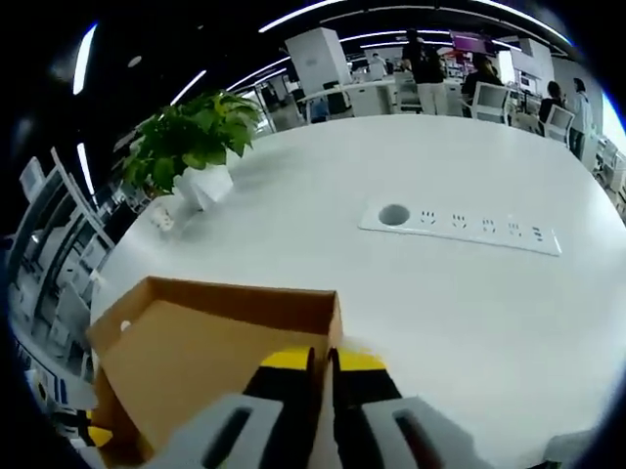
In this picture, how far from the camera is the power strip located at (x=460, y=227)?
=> The depth is 212 mm.
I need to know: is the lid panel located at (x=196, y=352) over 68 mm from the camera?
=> Yep.
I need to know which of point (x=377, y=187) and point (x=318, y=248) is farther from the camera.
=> I'd go with point (x=377, y=187).
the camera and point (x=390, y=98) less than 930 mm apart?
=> Nope.
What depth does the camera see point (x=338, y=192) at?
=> Roughly 332 mm from the viewpoint.
